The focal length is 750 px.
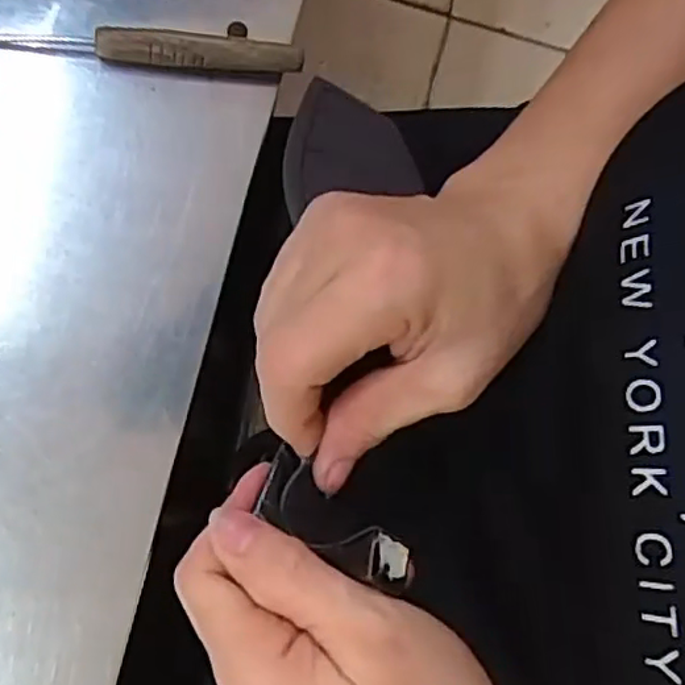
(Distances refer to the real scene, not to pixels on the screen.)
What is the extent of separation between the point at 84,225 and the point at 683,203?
0.253 m

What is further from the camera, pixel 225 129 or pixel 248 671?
pixel 225 129

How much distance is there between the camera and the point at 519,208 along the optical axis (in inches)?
10.39

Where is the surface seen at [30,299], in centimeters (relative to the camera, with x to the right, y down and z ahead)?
(-14.6, -2.0, 33.5)

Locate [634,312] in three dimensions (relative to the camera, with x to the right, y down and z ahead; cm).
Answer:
(8.2, -0.9, 22.3)

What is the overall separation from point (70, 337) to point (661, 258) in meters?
0.248

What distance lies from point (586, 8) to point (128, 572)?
1.264m

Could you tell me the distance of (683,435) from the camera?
20.9cm

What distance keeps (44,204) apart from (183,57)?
9.9cm

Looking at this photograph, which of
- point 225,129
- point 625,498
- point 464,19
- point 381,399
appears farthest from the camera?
point 464,19

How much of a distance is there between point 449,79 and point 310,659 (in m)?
1.204

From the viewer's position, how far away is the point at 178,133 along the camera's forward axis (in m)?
0.360

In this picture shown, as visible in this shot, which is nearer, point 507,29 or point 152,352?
point 152,352

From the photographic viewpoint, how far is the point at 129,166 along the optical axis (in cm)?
35.3

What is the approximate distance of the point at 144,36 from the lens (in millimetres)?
345

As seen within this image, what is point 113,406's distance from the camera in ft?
1.128

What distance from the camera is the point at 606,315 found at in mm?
231

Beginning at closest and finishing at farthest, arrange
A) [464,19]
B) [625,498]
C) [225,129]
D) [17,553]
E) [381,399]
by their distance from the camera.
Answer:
[625,498]
[381,399]
[17,553]
[225,129]
[464,19]

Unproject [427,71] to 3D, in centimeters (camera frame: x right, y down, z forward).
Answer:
(14.3, -46.6, 128.8)

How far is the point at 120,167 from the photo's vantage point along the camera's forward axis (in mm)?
352

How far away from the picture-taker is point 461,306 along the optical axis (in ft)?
0.770

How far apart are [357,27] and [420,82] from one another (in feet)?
0.502

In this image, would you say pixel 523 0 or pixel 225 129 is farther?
pixel 523 0
